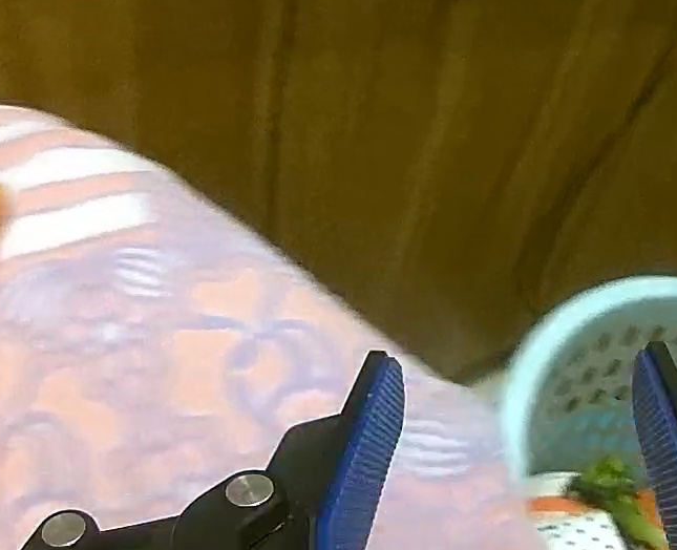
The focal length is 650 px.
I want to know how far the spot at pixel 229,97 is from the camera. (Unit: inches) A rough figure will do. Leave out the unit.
17
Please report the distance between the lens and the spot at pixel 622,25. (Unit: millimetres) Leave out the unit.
543
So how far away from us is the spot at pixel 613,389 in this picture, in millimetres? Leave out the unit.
397
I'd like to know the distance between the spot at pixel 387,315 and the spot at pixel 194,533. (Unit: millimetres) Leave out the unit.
659
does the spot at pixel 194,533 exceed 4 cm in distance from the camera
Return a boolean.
true
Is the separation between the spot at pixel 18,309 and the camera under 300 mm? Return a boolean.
true
